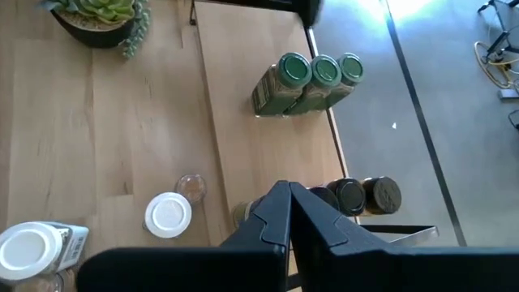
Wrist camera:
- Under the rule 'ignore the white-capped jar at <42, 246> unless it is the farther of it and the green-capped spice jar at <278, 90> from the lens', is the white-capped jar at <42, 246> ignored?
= yes
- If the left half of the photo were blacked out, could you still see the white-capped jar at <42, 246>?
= no
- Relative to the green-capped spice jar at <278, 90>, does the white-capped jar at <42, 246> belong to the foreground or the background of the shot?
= the foreground
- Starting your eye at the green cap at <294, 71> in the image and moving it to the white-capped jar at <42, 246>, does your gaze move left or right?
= left
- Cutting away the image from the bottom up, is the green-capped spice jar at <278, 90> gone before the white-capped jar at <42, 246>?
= no
